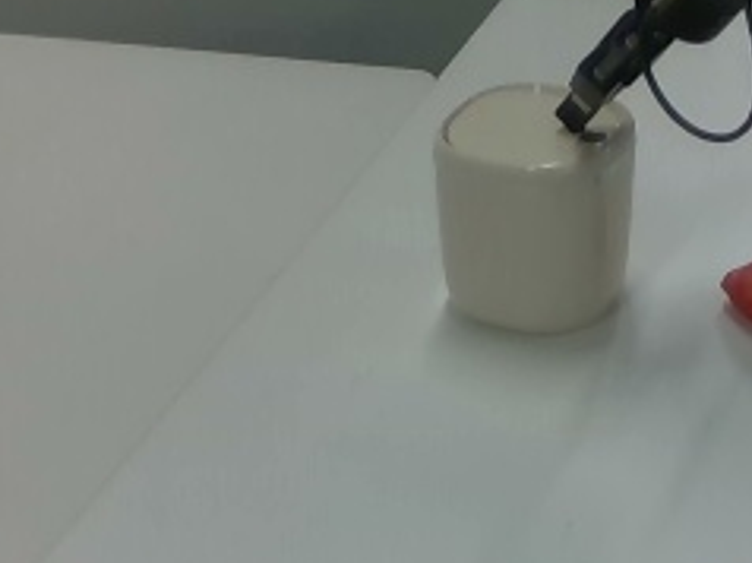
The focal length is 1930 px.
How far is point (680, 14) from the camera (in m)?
1.209
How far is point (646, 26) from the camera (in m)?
1.226
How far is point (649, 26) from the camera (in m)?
1.225
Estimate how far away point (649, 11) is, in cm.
121.9
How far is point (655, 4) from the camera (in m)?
1.214
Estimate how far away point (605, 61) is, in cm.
123.9
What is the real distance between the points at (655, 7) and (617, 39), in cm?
3.5
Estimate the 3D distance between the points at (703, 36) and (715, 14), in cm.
2.1
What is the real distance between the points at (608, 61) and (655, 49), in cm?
3.8
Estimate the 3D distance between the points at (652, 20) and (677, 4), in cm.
2.1
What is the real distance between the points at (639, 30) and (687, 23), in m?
0.032
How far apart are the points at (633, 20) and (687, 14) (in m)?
0.037
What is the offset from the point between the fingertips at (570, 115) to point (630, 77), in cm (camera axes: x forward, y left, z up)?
-6.6, -3.4, 1.2
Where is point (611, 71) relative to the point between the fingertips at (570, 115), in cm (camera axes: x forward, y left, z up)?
-10.2, -1.8, 0.8
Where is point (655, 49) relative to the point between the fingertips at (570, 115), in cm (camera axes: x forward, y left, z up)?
-9.1, -4.8, 2.5
